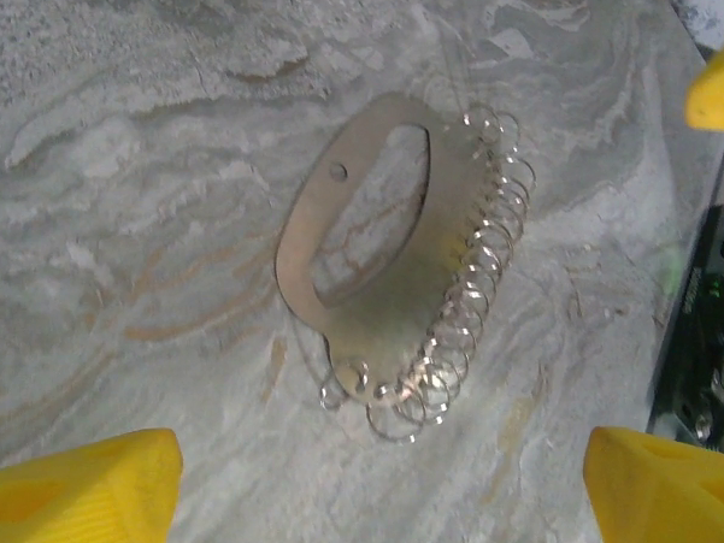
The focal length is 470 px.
the point at x=206, y=124 vs the point at x=35, y=379 nearer ... the point at x=35, y=379
depth to the plate located at x=399, y=308 ... 20 centimetres
3D dist the plate located at x=399, y=308 to the point at x=258, y=512 ... 9 centimetres
